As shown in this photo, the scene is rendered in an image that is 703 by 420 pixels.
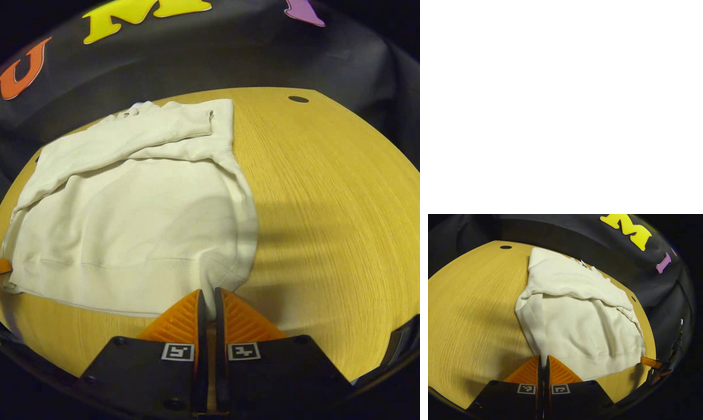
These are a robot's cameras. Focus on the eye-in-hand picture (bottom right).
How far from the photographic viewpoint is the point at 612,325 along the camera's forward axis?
231 mm

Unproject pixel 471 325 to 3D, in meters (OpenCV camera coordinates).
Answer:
(-0.143, 0.016, 0.110)

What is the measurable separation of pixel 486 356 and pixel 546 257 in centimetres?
32.1

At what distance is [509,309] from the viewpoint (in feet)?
0.52

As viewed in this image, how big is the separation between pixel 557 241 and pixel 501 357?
551mm

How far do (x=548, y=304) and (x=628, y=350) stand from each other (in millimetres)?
246

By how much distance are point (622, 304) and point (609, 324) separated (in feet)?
0.52

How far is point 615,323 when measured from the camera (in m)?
0.26

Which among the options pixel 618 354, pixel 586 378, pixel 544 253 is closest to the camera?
pixel 586 378

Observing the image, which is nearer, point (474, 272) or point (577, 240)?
point (474, 272)

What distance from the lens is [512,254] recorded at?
265 millimetres

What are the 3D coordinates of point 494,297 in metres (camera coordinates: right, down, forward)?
(-0.130, -0.041, 0.155)

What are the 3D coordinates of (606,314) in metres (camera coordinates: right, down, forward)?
(0.105, -0.007, 0.245)

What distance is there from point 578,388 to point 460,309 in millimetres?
216

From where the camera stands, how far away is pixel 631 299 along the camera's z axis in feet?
1.84

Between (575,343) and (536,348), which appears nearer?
(536,348)

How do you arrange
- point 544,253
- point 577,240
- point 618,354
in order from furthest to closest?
1. point 577,240
2. point 544,253
3. point 618,354

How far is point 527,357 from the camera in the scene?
132 millimetres

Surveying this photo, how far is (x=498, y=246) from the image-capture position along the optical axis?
0.27m

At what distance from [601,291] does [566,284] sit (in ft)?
0.42

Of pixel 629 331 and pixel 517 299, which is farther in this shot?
pixel 629 331

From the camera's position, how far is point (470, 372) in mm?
74

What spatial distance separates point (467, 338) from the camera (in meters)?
0.10
